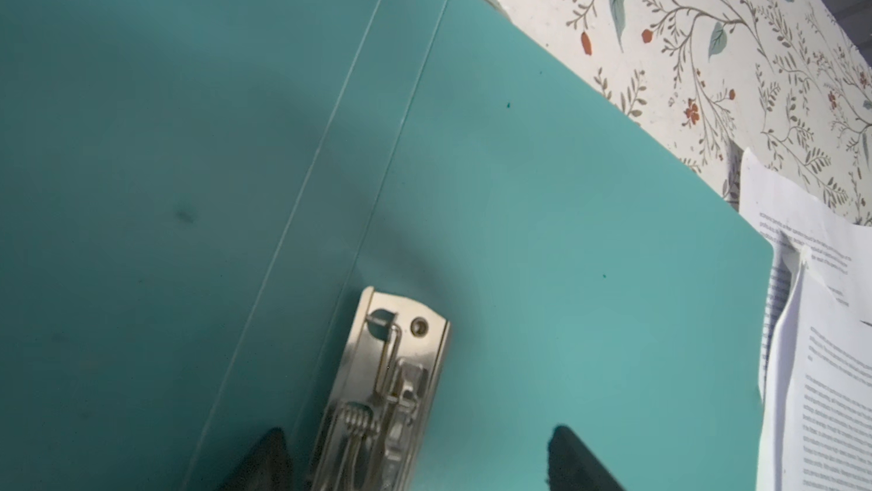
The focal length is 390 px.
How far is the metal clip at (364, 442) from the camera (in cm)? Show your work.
True size ≈ 2.7 cm
Endpoints: (319, 429), (415, 457)
Size in the image = √((415 - 319)² + (457 - 429)²) = 100 px
Distance = focal length × true size / size in the image = 390 × 2.7 / 100 = 10.5 cm
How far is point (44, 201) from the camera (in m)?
0.082
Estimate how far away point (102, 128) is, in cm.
8.8
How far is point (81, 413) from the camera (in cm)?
8.1
